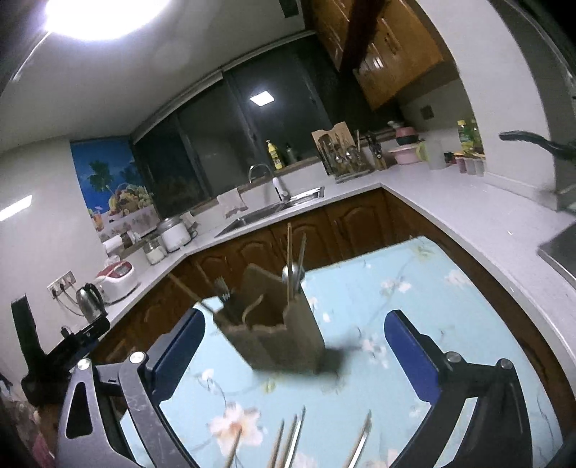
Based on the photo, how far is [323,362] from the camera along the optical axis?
33.8 centimetres

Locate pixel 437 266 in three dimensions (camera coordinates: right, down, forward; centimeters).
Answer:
(32.5, 4.5, 42.4)

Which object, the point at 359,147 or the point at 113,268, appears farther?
the point at 359,147

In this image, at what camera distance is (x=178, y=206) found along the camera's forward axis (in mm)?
2184

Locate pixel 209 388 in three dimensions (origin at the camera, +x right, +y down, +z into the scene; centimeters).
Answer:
(-16.8, 28.4, 35.8)

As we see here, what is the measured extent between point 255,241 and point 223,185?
946 millimetres

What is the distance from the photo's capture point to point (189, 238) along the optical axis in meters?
1.92

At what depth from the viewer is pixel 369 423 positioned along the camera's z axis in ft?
0.67

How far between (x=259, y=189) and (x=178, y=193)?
3.273 feet

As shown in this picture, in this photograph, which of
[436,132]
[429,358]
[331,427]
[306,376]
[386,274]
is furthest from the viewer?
[436,132]

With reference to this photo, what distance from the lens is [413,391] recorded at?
8.59 inches

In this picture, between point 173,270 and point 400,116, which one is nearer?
point 173,270

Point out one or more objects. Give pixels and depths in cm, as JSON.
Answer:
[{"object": "wooden holder", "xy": [279, 335], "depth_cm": 29.7}]

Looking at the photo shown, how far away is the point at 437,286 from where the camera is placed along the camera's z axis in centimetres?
37.3

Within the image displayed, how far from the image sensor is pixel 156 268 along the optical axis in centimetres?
150.1

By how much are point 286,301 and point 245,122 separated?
76.00 inches

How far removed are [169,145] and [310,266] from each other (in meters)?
1.97

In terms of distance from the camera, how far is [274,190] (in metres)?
1.83
